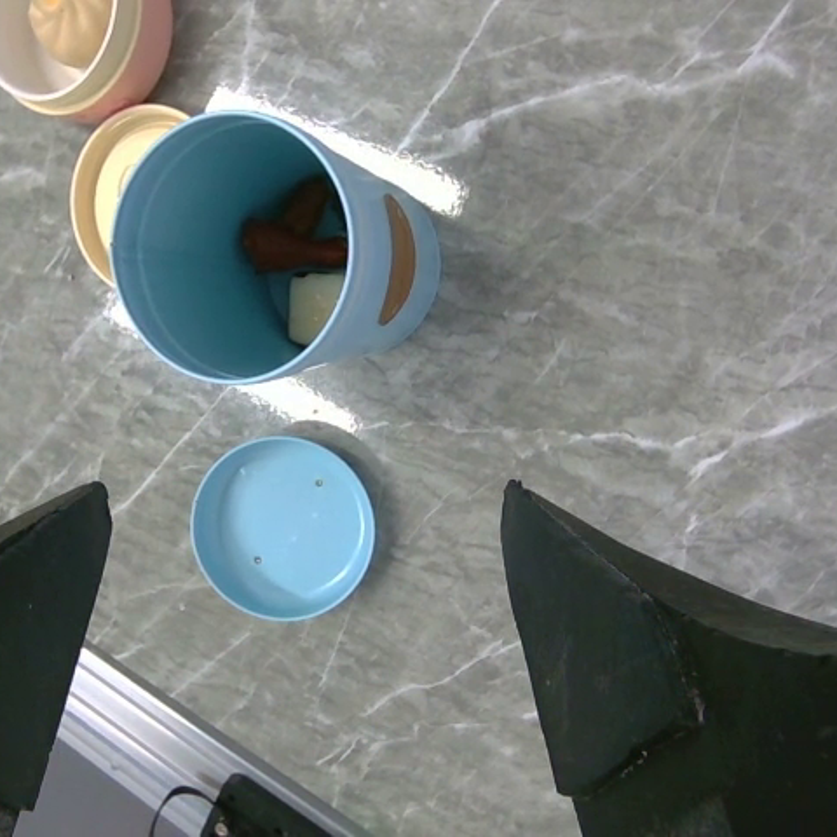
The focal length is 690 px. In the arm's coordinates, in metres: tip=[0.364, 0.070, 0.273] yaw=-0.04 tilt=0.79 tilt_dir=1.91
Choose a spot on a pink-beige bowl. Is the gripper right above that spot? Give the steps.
Pink-beige bowl: pixel (124, 74)
Spot straight below the gripper: (482, 381)
Offset right in the picture ≈ -0.204 m
Offset up in the picture ≈ 0.175 m
Picture right, in the arm's axes = (cos(yaw), sin(yaw)) = (cos(-0.04), sin(-0.04)) = (0.999, -0.040)
Picture up, in the arm's axes = (-sin(yaw), cos(yaw)) = (0.040, 0.999)
Move = offset right × picture right + offset up × picture up = -0.204 × (0.999, -0.040) + 0.175 × (0.040, 0.999) = (-0.197, 0.183) m
Target = tip + move = (0.364, 0.070) + (-0.197, 0.183) = (0.167, 0.253) m
Length of the move = √((-0.197)² + 0.183²) = 0.269 m
Lined up (within 0.02 m)? 0.269 ≥ 0.02, so no
